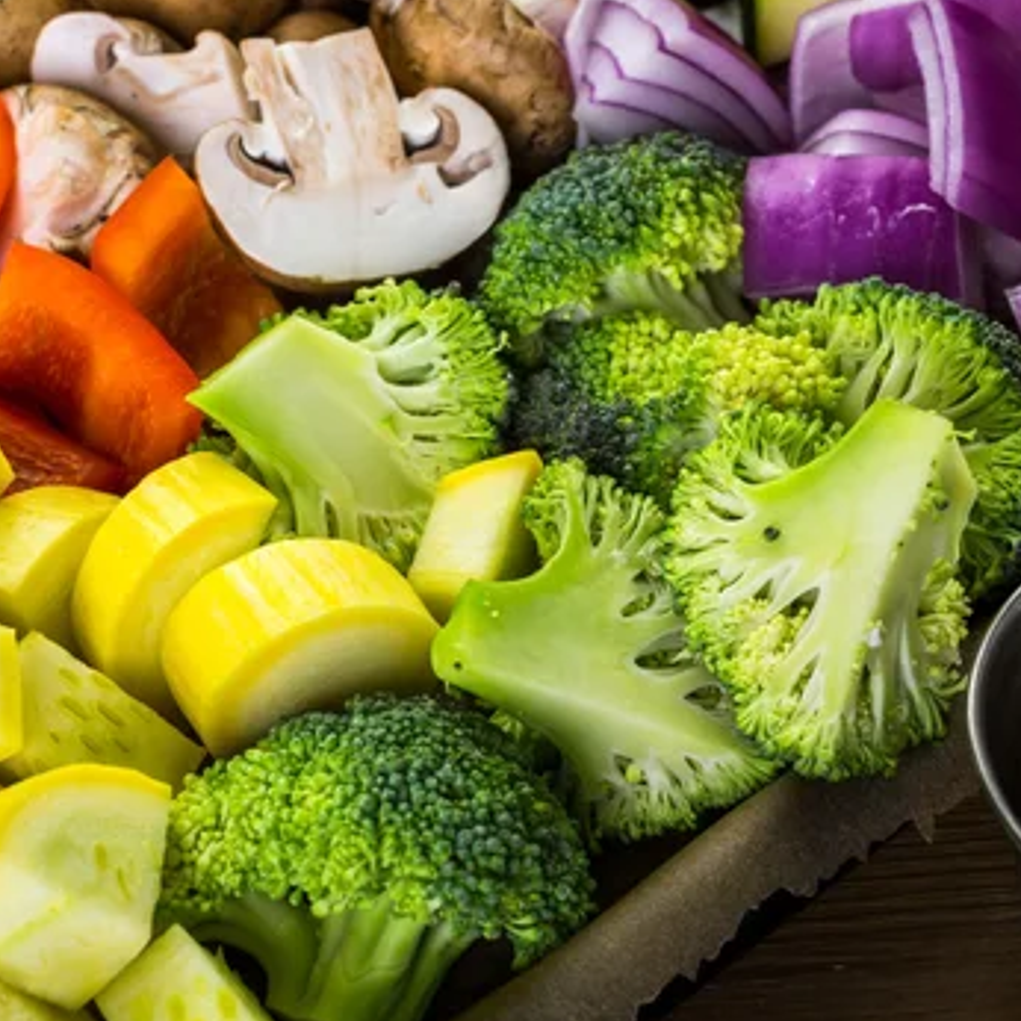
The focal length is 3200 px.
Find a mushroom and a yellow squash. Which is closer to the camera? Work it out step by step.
Mushroom: pixel (349, 169), depth ≈ 50.9 cm
Yellow squash: pixel (293, 638), depth ≈ 42.3 cm
Compare the depths: 42.3 < 50.9
Closer: yellow squash
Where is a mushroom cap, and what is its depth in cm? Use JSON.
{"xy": [476, 51], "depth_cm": 51.9}
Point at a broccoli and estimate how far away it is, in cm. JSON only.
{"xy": [373, 866], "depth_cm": 40.9}
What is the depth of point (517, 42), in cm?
52.1
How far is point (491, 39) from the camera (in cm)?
51.9
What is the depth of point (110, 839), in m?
0.408
